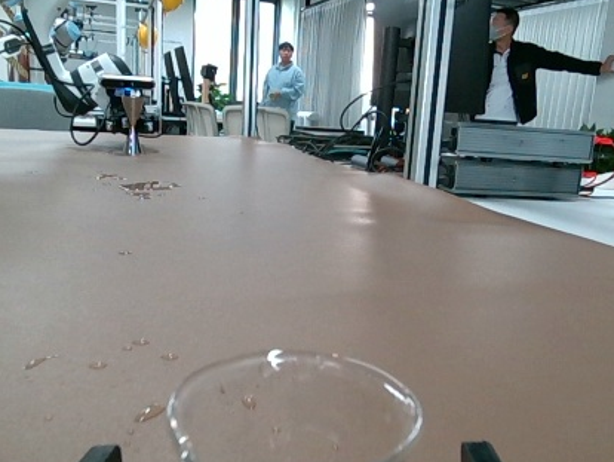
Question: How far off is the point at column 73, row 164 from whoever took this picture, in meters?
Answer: roughly 0.990 m

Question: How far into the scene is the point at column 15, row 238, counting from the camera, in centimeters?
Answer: roughly 47.1 cm

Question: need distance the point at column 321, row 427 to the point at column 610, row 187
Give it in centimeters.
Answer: roughly 119.5 cm

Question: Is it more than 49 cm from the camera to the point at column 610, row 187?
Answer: yes

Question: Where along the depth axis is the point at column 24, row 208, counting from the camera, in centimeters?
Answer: roughly 59.4 cm

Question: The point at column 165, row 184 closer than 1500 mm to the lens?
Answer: yes

